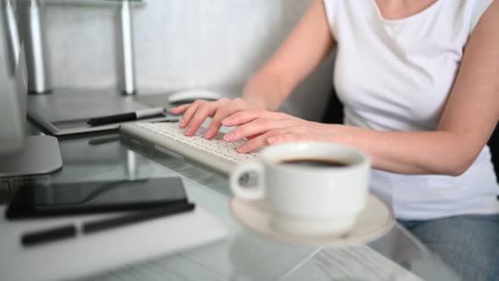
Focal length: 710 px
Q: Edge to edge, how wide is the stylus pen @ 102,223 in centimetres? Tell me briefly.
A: Looks like 1 cm.
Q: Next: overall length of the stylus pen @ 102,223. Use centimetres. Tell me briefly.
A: Roughly 16 cm at its longest.
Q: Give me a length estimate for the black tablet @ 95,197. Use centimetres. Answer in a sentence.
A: It's 17 cm long.
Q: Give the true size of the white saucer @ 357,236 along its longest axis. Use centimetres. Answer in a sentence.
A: I'd guess 13 cm.
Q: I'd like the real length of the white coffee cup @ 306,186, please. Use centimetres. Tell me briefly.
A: Somewhere around 11 cm.
